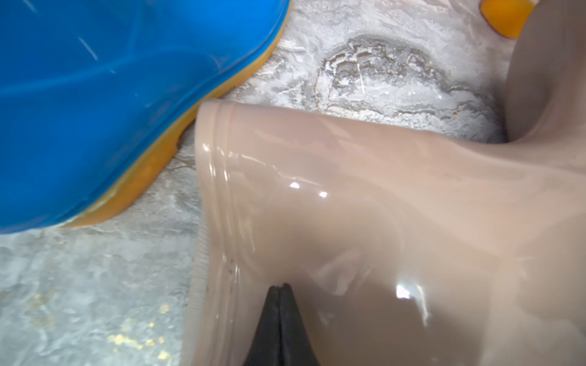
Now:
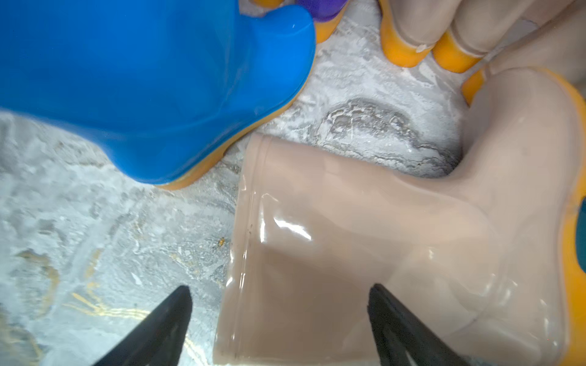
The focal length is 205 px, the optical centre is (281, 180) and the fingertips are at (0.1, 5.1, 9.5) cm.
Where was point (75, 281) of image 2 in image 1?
out of view
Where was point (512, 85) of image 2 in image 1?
out of view
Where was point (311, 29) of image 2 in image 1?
out of view
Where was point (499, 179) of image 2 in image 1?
out of view
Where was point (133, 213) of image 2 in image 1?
[27, 281]
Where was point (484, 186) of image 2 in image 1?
out of view
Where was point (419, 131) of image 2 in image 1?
[445, 69]
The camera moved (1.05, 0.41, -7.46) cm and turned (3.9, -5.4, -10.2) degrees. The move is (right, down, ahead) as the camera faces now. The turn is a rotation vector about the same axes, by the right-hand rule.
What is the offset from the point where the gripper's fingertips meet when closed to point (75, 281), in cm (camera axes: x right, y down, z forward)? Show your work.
Match in image 1: out of view, so can't triangulate
Depth ≈ 16.5 cm
Right of the camera ≈ -16.6 cm
Down from the camera ≈ 7.7 cm
Offset = (right, down, depth) - fingertips = (-16.6, 7.7, 16.5) - (0.1, 5.1, 9.5) = (-16.7, 2.6, 7.0) cm
Would closing now pinch that exact spot? no
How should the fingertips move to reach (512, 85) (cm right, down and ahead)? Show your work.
Match in image 1: out of view, so can't triangulate
Depth ≈ 18.5 cm
Right of the camera ≈ 21.0 cm
Down from the camera ≈ -8.0 cm
Offset = (right, down, depth) - fingertips = (21.0, -8.0, 18.5) - (0.1, 5.1, 9.5) = (20.9, -13.1, 9.0) cm
Would closing now pinch that exact spot? no
